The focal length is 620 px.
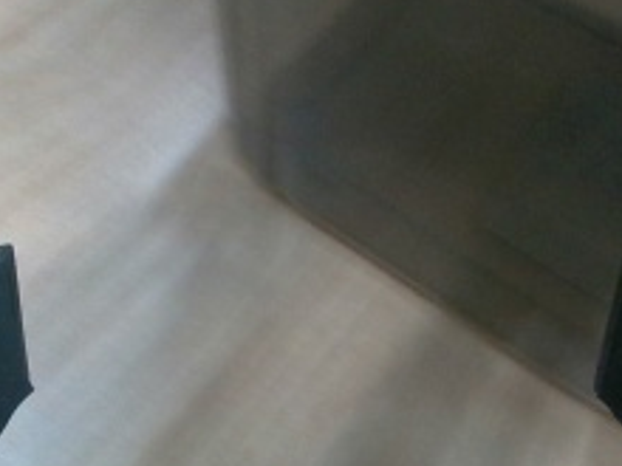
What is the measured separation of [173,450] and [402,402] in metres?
0.053

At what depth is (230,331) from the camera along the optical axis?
14.4cm

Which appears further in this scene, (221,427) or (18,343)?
(221,427)

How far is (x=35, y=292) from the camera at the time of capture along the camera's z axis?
0.141 meters

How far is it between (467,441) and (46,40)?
0.160 m

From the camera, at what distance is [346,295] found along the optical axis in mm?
153

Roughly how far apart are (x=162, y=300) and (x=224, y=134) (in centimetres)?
5.3

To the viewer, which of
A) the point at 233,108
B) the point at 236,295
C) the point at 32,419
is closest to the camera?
the point at 32,419

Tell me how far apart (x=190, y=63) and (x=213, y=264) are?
2.63 inches

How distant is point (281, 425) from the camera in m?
0.135

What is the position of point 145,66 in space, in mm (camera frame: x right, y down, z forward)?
(-49, -49, 179)

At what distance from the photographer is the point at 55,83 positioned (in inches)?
6.77

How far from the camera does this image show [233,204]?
161 mm

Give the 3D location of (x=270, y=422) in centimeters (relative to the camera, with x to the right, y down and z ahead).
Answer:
(-0.9, 4.2, 13.5)

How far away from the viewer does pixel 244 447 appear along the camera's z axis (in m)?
0.131

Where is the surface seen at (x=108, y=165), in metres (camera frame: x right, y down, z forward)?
(-0.054, -0.018, 0.161)

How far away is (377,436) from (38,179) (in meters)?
0.107

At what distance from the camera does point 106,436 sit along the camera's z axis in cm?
12.8

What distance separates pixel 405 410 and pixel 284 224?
5.5 cm

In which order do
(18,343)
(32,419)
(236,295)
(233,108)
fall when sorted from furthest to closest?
1. (233,108)
2. (236,295)
3. (32,419)
4. (18,343)

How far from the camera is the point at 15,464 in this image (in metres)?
0.122

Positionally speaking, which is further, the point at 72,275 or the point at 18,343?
the point at 72,275

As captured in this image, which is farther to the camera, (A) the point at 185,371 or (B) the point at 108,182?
(B) the point at 108,182
